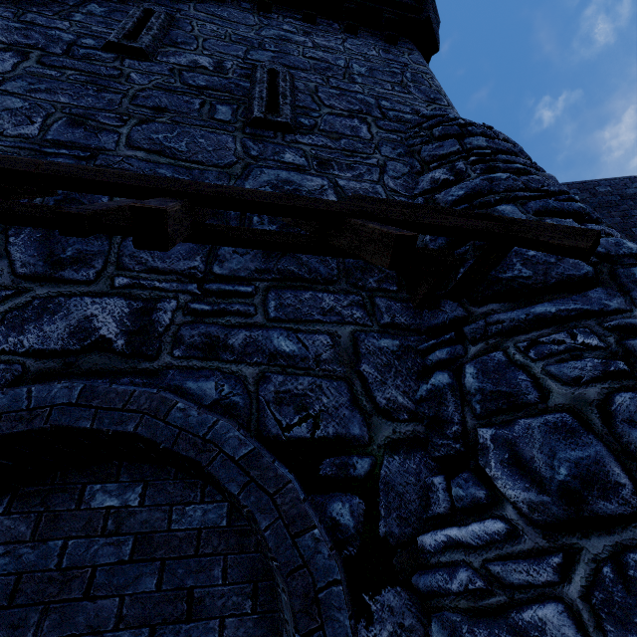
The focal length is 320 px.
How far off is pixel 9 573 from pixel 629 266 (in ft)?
17.8

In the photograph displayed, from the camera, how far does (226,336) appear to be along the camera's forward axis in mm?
2516

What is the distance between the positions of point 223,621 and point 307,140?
5.15 meters

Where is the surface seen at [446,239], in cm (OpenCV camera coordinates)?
(135, -83, 335)

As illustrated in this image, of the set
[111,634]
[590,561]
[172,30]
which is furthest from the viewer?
[172,30]

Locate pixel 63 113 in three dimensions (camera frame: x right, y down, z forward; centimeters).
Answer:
(-292, -234, 364)

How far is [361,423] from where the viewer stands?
7.72ft

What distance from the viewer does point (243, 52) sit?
5.62 m

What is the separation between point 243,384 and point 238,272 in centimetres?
108

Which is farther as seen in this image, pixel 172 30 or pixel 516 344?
pixel 172 30

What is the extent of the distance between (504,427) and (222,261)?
258 centimetres

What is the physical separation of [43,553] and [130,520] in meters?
0.58

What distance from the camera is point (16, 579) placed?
2.26 metres

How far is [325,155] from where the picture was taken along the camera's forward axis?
429 cm

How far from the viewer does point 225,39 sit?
578 centimetres

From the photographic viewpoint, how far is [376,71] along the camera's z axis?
6.45 metres

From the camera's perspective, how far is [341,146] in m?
4.51

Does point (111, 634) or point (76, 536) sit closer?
point (111, 634)

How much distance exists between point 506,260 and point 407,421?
1717mm

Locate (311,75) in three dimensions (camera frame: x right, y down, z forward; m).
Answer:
(-0.13, -4.33, 5.67)

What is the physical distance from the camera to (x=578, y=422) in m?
1.84

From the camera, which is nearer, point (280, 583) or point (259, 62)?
point (280, 583)

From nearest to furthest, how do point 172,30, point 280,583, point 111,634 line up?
point 280,583, point 111,634, point 172,30
